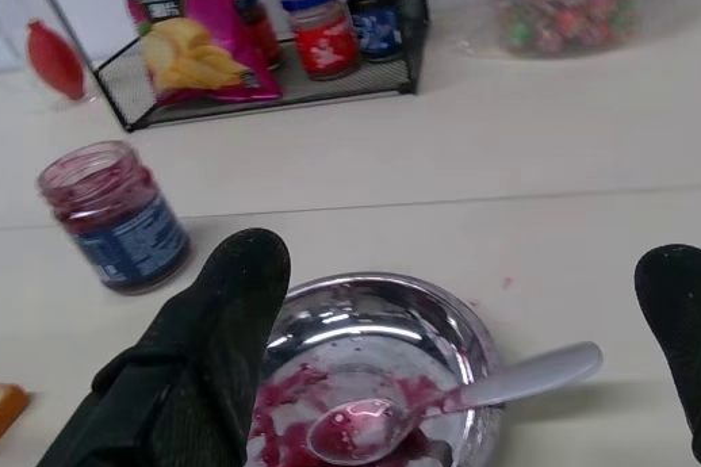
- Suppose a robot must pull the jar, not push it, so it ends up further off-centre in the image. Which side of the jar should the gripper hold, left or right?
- Left.
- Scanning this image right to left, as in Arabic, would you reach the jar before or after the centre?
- After.
